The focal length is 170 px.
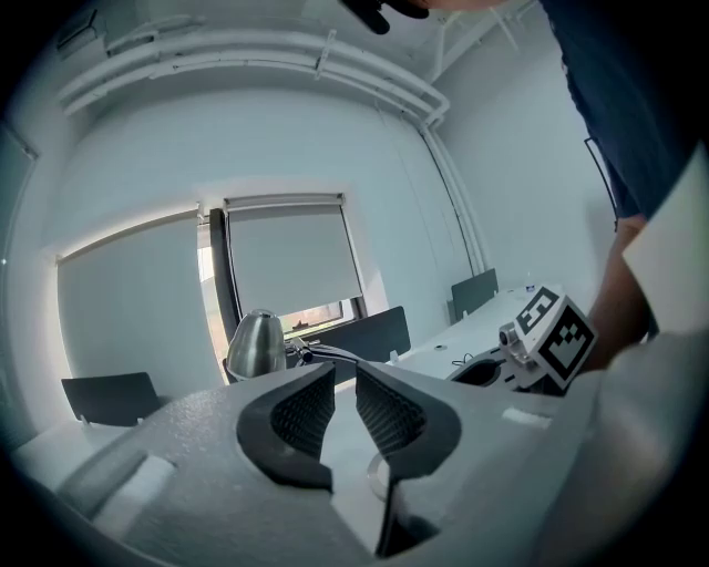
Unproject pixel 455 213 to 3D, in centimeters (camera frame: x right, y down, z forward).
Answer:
(98.3, -66.1, 138.7)

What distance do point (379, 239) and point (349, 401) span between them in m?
0.797

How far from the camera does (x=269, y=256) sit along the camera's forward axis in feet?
2.760

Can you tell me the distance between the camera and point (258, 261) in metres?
0.813

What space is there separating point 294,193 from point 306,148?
283mm

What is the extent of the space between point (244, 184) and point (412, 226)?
40.54 inches

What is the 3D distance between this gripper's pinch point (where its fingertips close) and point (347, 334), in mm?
580

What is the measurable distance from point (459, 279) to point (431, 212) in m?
0.587

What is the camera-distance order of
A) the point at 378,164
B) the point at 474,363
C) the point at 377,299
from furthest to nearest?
the point at 378,164
the point at 377,299
the point at 474,363

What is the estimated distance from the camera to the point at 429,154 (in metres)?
1.413

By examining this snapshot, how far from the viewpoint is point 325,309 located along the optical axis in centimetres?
125.0

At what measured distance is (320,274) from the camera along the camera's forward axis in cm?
95.3

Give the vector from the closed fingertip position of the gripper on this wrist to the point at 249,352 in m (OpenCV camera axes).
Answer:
(-0.101, 0.011, 0.021)

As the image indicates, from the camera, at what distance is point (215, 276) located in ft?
2.318

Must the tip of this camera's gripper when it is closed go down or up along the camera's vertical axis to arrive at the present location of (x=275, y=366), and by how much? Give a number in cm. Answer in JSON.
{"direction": "down", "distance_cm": 2.6}

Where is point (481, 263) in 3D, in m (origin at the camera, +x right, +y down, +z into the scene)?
(1.162, -0.173, 1.294)

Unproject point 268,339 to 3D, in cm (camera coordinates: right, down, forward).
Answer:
(-7.6, 5.2, 13.7)

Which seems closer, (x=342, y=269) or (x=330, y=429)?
(x=330, y=429)

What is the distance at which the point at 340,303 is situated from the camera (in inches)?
51.45

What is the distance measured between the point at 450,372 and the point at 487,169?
1.845 metres

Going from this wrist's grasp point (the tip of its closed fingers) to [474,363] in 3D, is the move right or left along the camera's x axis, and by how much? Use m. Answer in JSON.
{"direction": "right", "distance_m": 0.155}

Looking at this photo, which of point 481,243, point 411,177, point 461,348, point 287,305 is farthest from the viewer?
point 481,243

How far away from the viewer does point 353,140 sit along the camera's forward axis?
39.04 inches

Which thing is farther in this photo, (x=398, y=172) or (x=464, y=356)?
(x=398, y=172)

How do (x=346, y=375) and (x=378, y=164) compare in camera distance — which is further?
(x=378, y=164)

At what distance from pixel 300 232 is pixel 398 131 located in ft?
4.674

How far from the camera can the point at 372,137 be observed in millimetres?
1083
